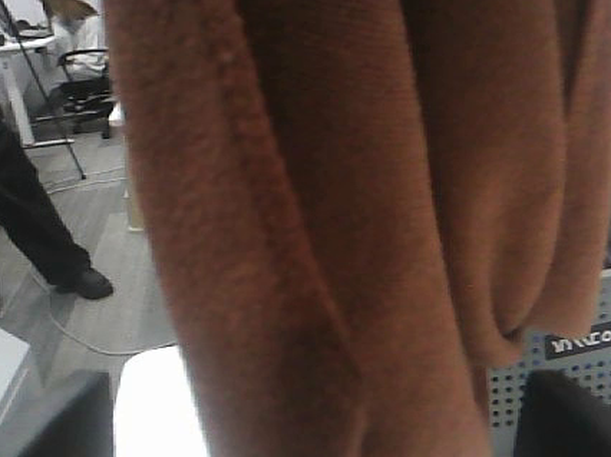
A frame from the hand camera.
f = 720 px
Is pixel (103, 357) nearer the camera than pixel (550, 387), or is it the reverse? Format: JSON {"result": "pixel (550, 387)"}
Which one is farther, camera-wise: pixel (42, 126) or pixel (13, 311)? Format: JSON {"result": "pixel (42, 126)"}
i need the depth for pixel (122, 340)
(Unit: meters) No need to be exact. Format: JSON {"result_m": 2.5}
